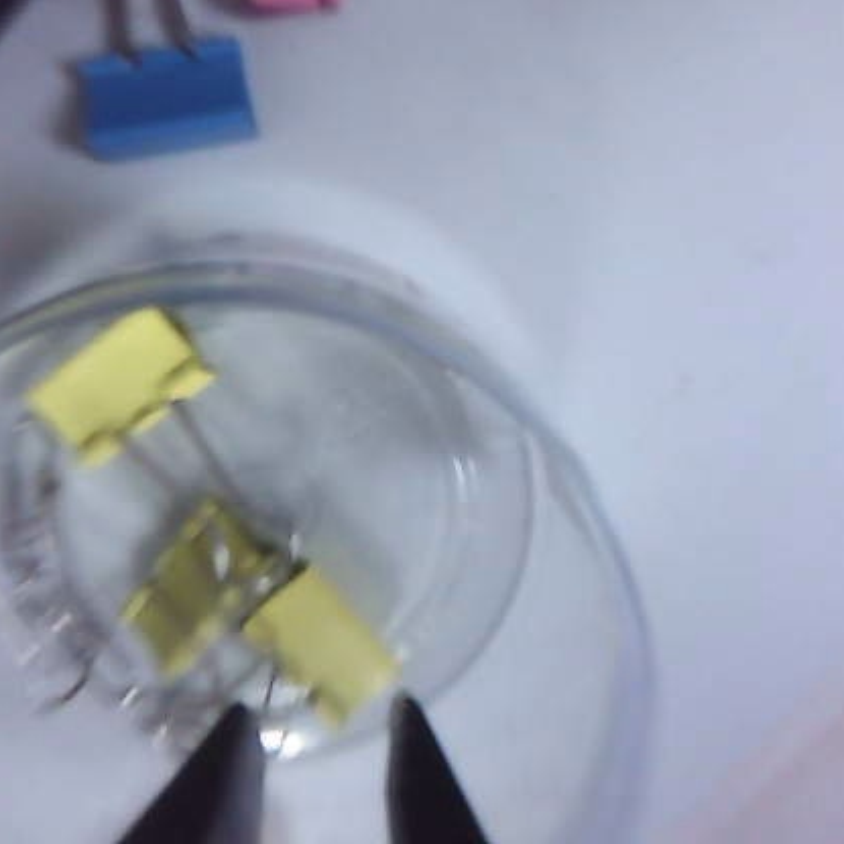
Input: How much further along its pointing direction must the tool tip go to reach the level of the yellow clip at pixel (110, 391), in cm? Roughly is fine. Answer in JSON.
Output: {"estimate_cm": 6}
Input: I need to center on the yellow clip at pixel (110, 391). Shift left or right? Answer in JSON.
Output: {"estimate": "left"}
